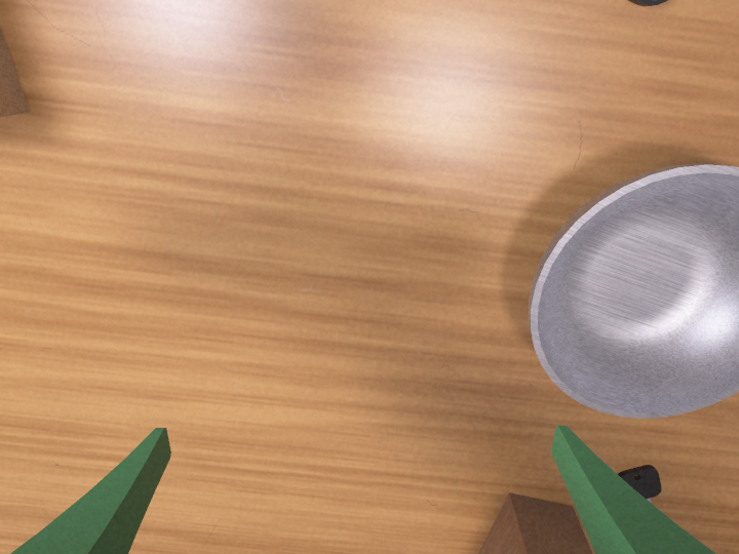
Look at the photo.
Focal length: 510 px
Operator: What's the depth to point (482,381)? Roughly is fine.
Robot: Roughly 27 cm.
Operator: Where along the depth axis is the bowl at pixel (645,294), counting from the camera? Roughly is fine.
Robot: Roughly 24 cm.
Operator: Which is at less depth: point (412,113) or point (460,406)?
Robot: Point (412,113).
